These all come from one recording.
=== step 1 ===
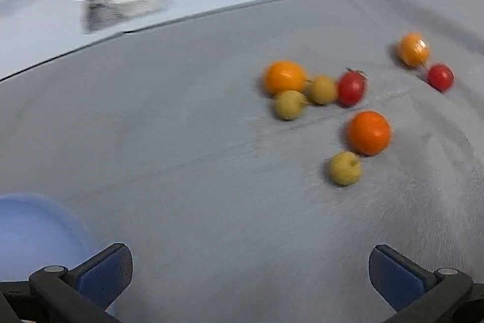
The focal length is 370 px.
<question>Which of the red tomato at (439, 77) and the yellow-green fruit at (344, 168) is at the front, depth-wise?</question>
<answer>The yellow-green fruit</answer>
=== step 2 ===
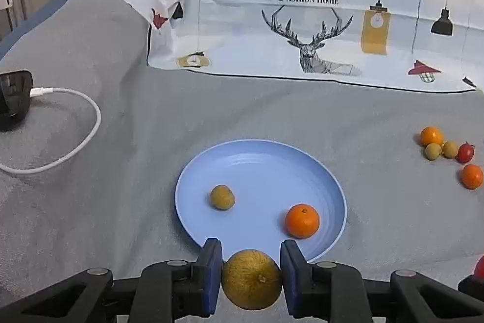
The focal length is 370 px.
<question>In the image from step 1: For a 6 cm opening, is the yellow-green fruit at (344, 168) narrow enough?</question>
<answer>Yep</answer>
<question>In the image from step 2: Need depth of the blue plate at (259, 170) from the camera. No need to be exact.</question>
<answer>46 cm</answer>
